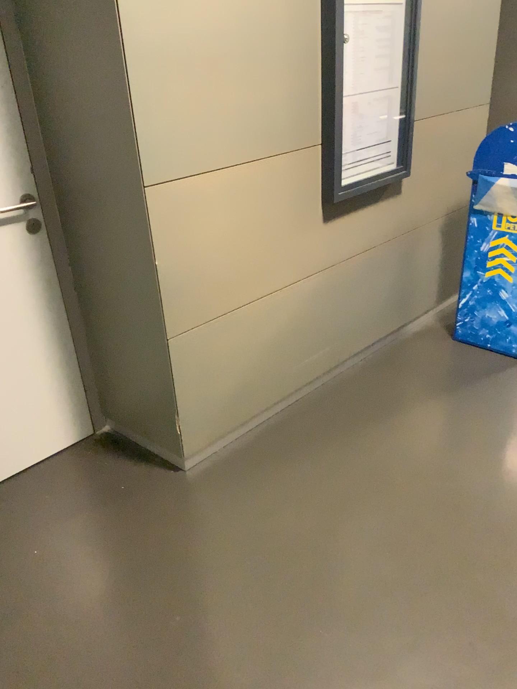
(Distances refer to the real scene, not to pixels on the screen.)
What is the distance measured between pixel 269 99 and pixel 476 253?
4.37 feet

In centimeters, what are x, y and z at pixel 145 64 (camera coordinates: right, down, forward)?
(-31, -74, 157)

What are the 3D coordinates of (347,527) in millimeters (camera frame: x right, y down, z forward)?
(298, 631, 1904)

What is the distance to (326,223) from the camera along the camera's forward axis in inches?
92.0

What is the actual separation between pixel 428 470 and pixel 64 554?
4.26 ft

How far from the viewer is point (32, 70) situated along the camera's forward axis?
181 centimetres

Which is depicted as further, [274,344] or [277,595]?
[274,344]

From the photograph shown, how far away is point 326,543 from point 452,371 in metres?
1.24

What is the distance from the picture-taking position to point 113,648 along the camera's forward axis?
1.56m

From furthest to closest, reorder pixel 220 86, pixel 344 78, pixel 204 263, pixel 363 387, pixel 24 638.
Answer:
pixel 363 387 → pixel 344 78 → pixel 204 263 → pixel 220 86 → pixel 24 638

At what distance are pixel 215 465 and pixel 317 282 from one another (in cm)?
86

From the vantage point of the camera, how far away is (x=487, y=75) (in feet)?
9.51

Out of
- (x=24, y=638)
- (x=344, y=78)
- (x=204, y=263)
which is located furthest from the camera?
(x=344, y=78)

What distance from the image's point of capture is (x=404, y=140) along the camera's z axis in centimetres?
251

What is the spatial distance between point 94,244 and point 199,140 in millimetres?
518

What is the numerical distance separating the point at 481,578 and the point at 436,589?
0.48 feet

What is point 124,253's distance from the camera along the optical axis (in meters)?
1.87

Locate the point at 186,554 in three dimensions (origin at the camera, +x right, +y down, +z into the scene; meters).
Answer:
(-0.23, 0.69, 1.84)

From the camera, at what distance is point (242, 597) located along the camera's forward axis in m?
1.68

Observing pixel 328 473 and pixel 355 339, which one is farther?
pixel 355 339

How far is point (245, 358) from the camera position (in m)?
2.25

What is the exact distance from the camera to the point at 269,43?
6.11ft
